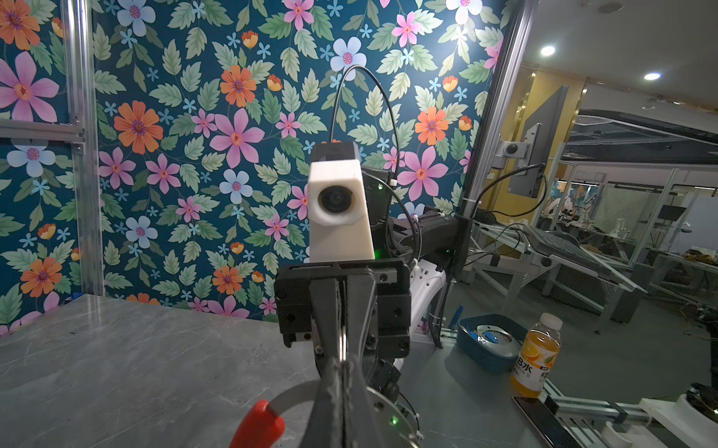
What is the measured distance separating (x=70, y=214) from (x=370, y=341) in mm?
867

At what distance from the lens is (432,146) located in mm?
676

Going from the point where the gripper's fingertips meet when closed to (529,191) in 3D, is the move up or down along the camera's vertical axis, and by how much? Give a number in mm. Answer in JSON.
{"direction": "up", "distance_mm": 122}

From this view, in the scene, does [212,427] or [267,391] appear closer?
[212,427]

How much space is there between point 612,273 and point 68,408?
3.315 ft

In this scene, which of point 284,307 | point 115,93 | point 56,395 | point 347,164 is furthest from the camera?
point 115,93

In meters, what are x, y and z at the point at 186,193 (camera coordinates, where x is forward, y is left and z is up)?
(0.688, 0.433, 0.086)

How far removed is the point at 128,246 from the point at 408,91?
87.0cm

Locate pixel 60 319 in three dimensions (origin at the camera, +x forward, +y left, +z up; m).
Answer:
(0.581, 0.661, -0.201)

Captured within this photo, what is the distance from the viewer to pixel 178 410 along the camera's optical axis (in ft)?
1.47

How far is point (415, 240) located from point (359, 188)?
20.7cm

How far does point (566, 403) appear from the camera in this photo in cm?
60.5

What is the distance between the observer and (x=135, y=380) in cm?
48.2

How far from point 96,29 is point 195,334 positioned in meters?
0.72

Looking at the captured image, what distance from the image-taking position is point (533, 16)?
0.58 metres

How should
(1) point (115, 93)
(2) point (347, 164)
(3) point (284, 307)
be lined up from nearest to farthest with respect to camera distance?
(2) point (347, 164) < (3) point (284, 307) < (1) point (115, 93)

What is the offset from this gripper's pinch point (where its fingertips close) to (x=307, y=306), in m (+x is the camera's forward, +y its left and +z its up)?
(0.095, 0.027, -0.005)

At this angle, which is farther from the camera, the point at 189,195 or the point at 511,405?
the point at 189,195

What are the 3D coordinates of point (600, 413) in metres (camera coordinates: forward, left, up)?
(0.598, -0.613, -0.417)

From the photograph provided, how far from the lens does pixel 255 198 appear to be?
0.70 meters

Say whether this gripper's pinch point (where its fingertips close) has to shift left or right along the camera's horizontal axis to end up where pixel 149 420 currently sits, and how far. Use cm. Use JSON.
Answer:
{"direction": "left", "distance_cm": 32.8}

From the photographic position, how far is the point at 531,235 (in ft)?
2.03

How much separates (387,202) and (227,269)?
62.3cm

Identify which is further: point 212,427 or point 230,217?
point 230,217

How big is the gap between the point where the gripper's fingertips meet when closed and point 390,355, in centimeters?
11.2

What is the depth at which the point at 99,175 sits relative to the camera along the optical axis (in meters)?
0.67

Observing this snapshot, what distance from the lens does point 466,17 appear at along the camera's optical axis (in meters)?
0.60
